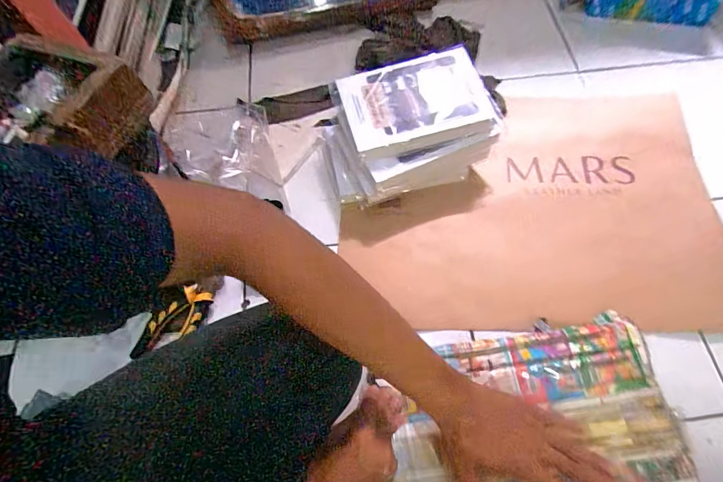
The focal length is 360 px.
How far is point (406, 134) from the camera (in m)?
0.495
